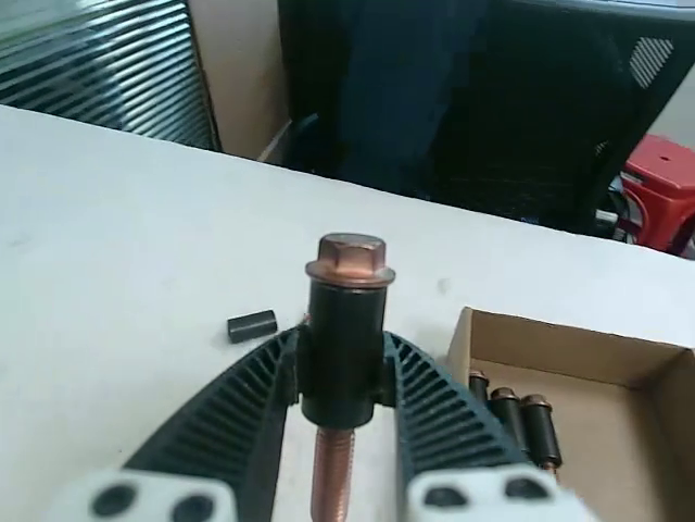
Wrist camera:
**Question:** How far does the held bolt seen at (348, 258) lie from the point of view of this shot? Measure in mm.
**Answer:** Roughly 118 mm.

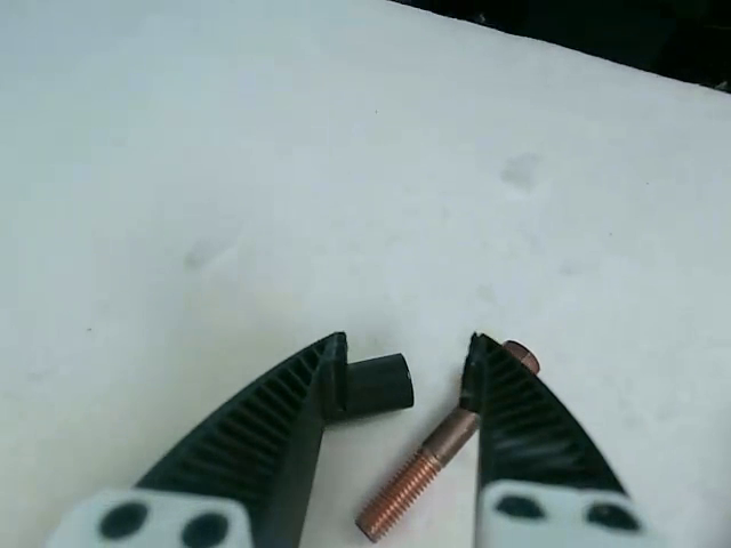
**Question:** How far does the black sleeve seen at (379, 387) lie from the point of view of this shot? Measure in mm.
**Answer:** Roughly 166 mm.

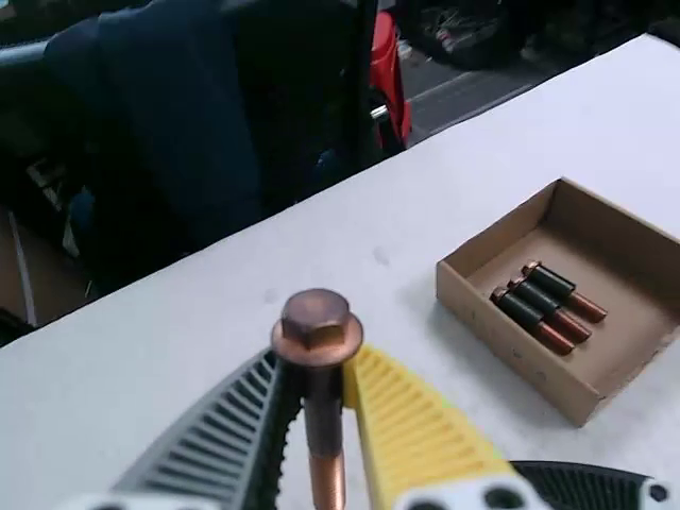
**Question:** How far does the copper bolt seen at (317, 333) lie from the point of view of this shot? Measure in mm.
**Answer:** Roughly 115 mm.

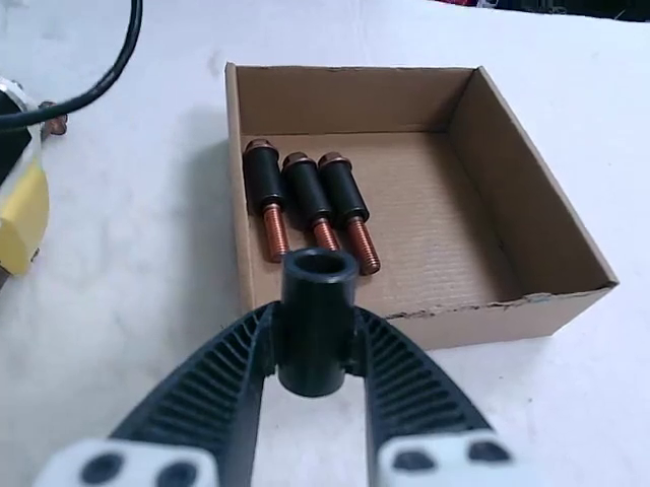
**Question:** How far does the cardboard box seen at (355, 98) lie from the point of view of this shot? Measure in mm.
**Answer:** Roughly 281 mm.

